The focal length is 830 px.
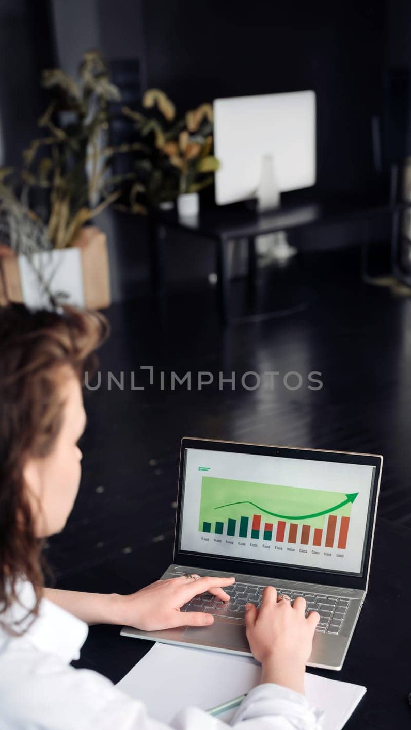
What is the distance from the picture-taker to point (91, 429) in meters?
3.63

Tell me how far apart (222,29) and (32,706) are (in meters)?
5.65

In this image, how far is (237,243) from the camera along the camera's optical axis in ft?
20.2

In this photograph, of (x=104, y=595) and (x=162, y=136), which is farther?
(x=162, y=136)

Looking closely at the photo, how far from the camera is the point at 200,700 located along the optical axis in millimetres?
1018

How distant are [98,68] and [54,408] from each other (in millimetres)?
4677

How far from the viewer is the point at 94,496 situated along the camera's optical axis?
120 inches

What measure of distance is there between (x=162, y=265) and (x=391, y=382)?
7.28ft

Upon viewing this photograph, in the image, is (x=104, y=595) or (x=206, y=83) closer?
(x=104, y=595)

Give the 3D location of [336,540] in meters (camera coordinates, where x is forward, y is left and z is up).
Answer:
(1.25, -0.20, -0.27)

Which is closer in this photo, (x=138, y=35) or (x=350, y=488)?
(x=350, y=488)

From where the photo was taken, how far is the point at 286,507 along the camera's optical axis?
1.27 m

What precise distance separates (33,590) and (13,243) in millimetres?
4191

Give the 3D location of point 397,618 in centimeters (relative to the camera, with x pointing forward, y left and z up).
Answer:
(118, -27, -36)

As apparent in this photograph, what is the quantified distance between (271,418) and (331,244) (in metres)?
3.46

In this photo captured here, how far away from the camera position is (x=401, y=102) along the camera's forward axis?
566cm

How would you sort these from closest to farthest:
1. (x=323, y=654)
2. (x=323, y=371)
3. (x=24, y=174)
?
(x=323, y=654), (x=323, y=371), (x=24, y=174)

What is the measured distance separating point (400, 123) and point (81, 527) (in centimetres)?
402

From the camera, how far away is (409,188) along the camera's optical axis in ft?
18.4

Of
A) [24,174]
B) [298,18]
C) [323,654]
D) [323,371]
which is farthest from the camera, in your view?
[298,18]

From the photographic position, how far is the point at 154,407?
3.83 m

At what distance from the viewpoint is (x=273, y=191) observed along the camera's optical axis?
5160 mm

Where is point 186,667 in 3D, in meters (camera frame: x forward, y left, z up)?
(1.09, 0.02, -0.40)
